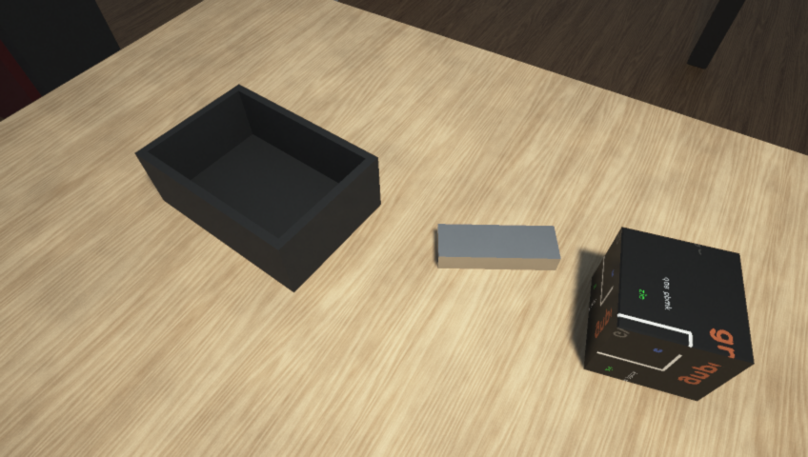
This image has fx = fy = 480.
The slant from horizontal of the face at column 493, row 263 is 90°.
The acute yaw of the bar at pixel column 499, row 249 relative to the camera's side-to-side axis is 1°.
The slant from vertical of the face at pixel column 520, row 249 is 90°.
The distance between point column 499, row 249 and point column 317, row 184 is 14 centimeters.
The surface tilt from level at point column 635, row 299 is 0°.
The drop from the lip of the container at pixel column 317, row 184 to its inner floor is 4 centimeters.
